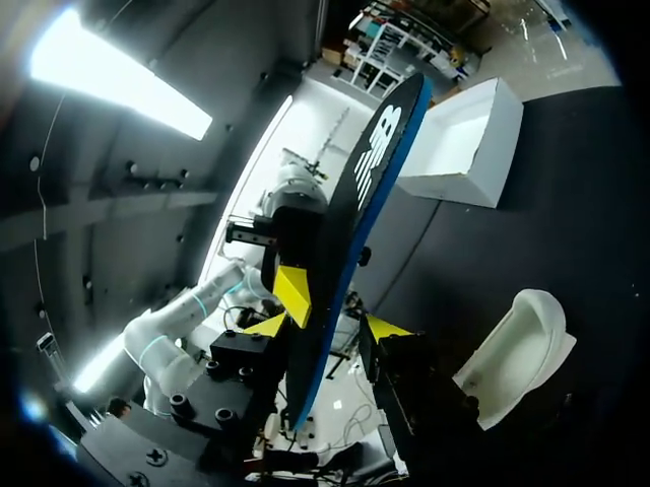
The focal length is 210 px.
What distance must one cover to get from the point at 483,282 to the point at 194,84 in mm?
3734

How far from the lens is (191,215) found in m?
3.941

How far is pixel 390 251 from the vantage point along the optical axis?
64.3 centimetres

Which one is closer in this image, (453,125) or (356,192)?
(356,192)

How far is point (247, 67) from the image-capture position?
3.031 m

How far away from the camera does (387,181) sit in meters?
0.075

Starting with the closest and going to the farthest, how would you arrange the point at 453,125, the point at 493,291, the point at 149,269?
the point at 493,291, the point at 453,125, the point at 149,269

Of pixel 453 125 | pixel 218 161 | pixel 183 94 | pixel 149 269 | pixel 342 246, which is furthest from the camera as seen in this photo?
pixel 218 161

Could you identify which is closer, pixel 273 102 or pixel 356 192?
pixel 356 192

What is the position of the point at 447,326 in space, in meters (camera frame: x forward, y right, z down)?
(0.306, 0.207, 0.150)

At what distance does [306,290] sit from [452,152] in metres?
0.613

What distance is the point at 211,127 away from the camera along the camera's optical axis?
3.214 m

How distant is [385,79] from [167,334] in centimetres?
522.9

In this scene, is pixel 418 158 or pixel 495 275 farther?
pixel 418 158

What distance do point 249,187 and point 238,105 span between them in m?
1.931

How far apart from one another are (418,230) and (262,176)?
4672 mm

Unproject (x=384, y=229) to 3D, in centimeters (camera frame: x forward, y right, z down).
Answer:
(75.8, 20.7, -3.4)

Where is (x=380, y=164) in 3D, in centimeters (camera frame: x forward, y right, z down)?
(8.1, 2.1, -3.0)

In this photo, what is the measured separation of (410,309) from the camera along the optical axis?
422mm

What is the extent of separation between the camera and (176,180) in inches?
112.60

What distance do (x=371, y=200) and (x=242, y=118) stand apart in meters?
5.153

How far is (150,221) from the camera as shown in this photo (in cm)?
267.5

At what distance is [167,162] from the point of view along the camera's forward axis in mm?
2428
